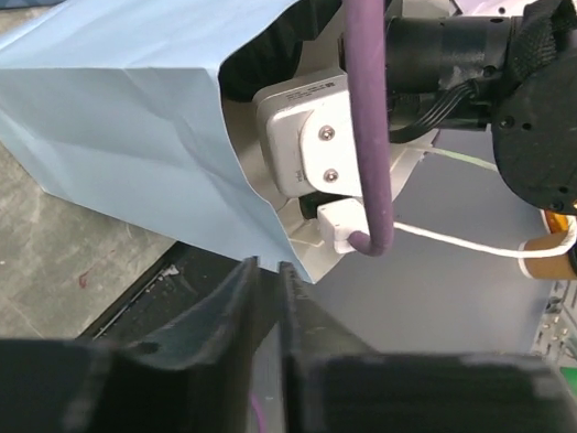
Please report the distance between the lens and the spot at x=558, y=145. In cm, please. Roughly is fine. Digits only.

14

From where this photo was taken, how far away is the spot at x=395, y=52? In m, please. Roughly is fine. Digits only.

0.21

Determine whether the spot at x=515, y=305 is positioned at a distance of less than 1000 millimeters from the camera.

yes

